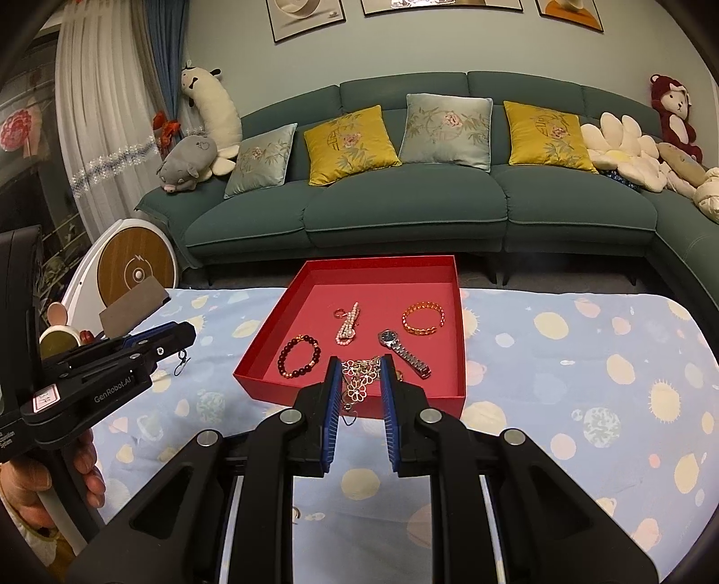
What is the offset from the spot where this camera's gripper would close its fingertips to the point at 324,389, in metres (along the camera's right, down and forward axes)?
(-0.014, -0.002, -0.037)

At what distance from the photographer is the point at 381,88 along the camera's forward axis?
117.5 cm

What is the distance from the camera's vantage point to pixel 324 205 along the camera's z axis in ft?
3.102

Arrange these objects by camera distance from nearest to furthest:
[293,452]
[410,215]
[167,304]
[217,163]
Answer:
[293,452] < [167,304] < [410,215] < [217,163]

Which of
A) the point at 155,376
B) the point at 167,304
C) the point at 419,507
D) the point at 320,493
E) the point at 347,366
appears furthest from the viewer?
the point at 167,304

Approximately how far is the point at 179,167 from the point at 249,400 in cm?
131.0

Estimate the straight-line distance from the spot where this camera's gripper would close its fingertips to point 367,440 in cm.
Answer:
15.1

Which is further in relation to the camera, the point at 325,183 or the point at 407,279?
the point at 325,183

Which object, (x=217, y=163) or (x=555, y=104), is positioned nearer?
(x=555, y=104)

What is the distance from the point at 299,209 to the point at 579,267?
3.989ft

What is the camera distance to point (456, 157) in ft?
3.356

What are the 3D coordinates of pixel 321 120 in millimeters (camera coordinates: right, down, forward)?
(-215, -956, 1325)

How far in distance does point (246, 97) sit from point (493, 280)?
1.868m

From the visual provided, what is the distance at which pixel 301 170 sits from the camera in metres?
1.314

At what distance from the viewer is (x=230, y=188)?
133.7cm

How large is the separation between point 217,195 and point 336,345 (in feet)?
4.577

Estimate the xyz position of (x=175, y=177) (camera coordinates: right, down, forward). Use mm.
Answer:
(-918, -564, 1064)

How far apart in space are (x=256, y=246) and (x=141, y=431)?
2.900 feet

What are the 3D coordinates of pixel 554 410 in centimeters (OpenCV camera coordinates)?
(19.7, 12.0, 20.9)

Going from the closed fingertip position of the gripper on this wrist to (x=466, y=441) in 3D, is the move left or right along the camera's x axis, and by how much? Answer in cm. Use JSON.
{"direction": "right", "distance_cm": 2.7}

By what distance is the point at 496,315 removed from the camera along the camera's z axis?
0.336 metres

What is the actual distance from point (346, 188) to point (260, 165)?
0.584 metres

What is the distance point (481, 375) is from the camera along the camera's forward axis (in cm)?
27.0

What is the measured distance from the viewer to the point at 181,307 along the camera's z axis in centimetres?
49.9

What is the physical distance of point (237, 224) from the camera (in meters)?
1.048

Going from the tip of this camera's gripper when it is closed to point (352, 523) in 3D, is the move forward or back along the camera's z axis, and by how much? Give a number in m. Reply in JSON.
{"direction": "forward", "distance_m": 0.041}
